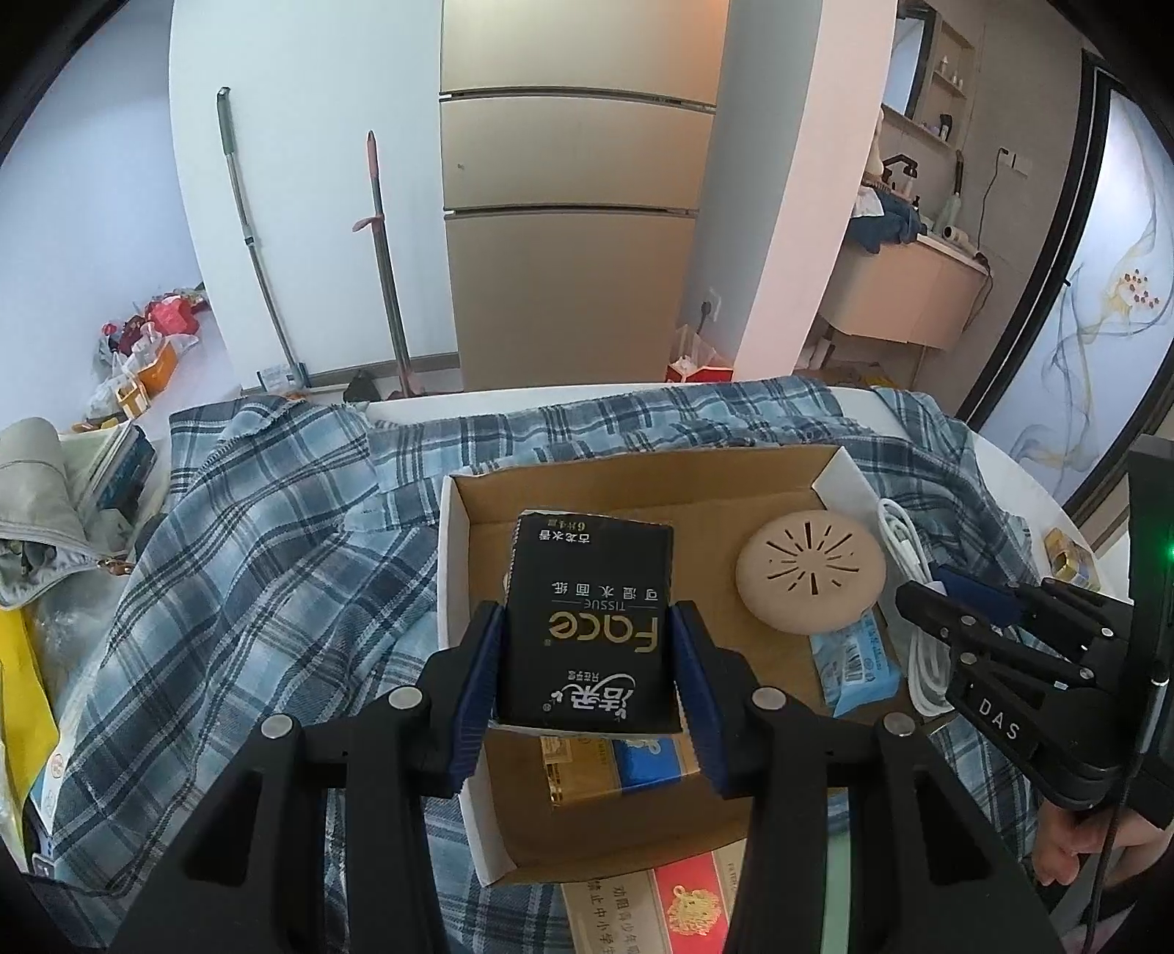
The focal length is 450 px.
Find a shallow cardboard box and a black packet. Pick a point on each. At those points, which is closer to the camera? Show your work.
Shallow cardboard box: at (719, 494), depth: about 26.6 cm
Black packet: at (588, 660), depth: about 10.6 cm
Depths: 10.6 < 26.6
Closer: black packet
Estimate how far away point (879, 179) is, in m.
0.85
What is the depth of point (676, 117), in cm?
62.4
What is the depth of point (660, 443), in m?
0.29
